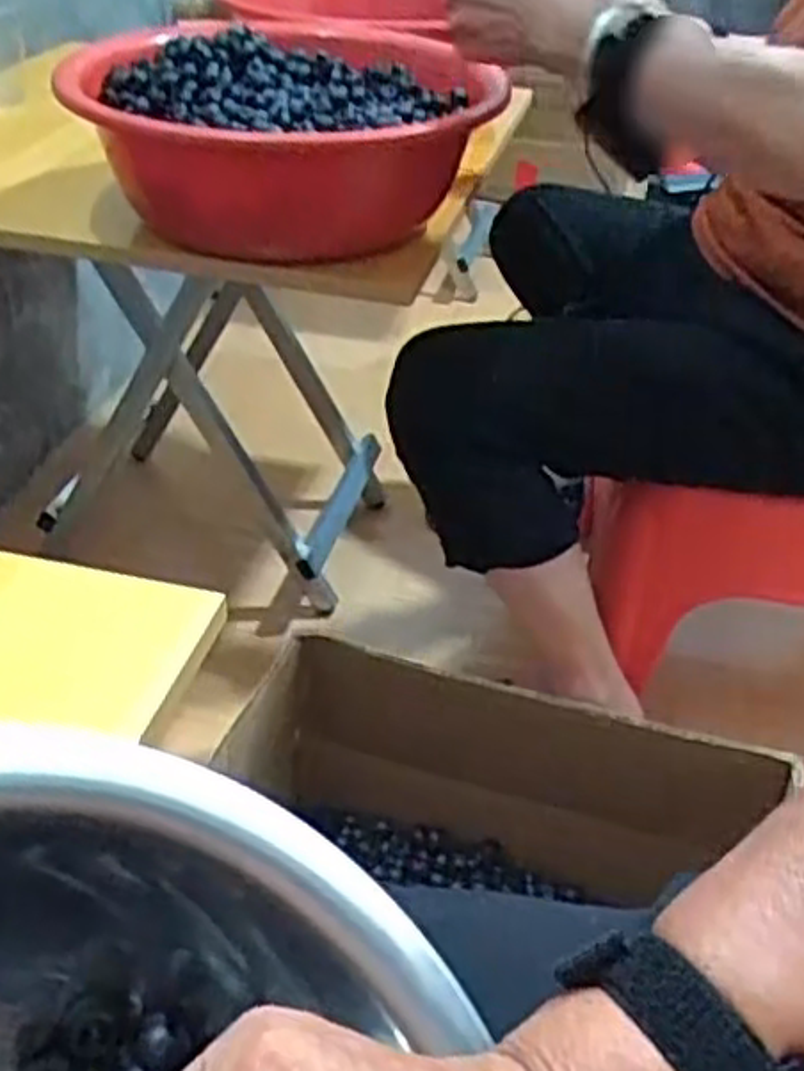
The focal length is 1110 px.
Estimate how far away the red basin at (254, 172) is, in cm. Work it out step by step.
Endpoints: (52, 87), (509, 101)
Real span ≈ 36.1 cm
Span in the image = √((509 − 52)² + (101 − 87)²) = 457 px
Distance from the camera = focal length × real span ÷ span in the image = 1110 × 36.1 ÷ 457 = 87.7 cm
